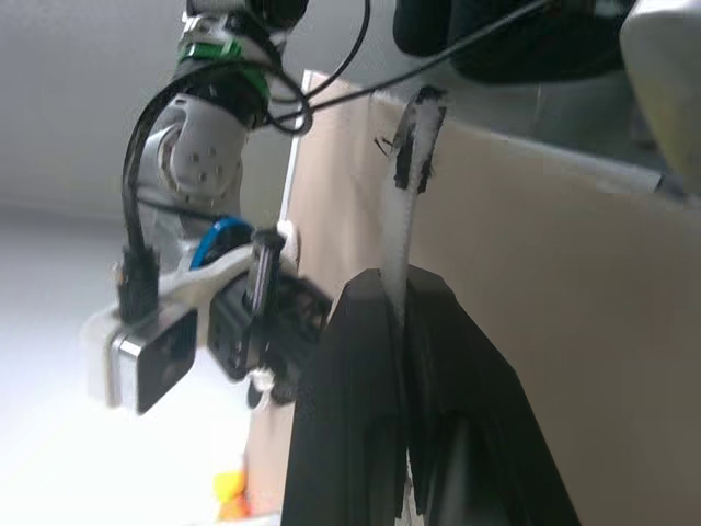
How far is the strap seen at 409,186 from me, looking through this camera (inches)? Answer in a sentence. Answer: The strap seen at 409,186 has a depth from the camera of 3 inches.
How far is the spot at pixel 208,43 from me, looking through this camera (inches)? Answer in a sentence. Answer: The spot at pixel 208,43 has a depth from the camera of 11 inches.
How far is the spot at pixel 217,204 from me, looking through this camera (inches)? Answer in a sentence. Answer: The spot at pixel 217,204 has a depth from the camera of 10 inches.
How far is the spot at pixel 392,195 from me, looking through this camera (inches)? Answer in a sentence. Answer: The spot at pixel 392,195 has a depth from the camera of 3 inches.
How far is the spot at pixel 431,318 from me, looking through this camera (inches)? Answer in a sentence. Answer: The spot at pixel 431,318 has a depth from the camera of 3 inches.
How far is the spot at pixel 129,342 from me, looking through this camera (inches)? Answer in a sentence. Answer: The spot at pixel 129,342 has a depth from the camera of 7 inches.
